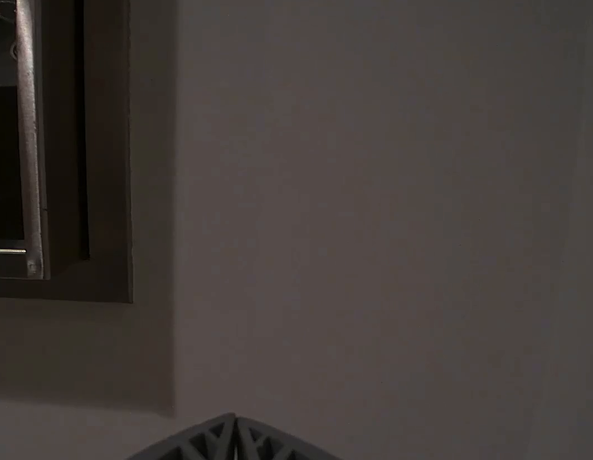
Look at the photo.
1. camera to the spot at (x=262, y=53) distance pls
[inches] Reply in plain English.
The camera sees the spot at (x=262, y=53) at a depth of 11.4 in.
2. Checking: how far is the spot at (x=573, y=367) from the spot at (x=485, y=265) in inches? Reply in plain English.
Measured in 3D, the distance from the spot at (x=573, y=367) to the spot at (x=485, y=265) is 3.4 in.
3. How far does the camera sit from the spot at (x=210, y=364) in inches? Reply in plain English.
The distance between the lens and the spot at (x=210, y=364) is 12.4 in.
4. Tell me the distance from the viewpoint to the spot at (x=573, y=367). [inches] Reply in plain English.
As far as I can tell, the spot at (x=573, y=367) is 12.7 in from the camera.
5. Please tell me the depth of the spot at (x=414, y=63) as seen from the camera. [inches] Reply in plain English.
Along the camera's viewing axis, the spot at (x=414, y=63) is 11.6 in out.
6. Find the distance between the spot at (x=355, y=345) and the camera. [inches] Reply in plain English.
The photo places the spot at (x=355, y=345) at a depth of 12.5 in.
